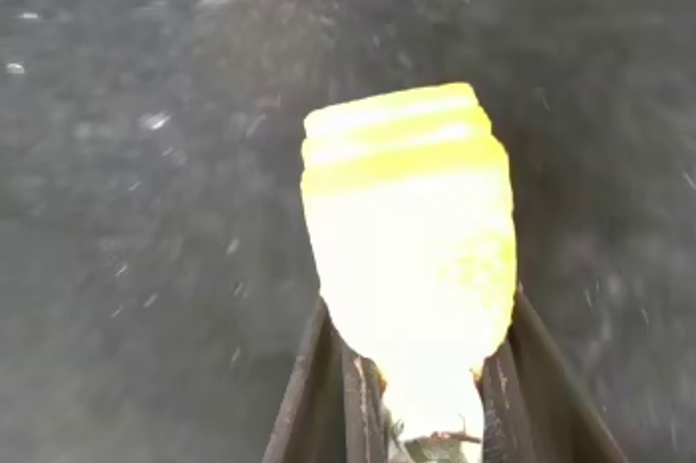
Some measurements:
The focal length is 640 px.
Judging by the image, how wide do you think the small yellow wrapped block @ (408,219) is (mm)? Just about 27 millimeters.
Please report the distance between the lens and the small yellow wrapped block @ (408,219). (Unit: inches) 3.2 inches, roughly.
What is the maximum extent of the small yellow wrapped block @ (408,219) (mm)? 49 millimeters.
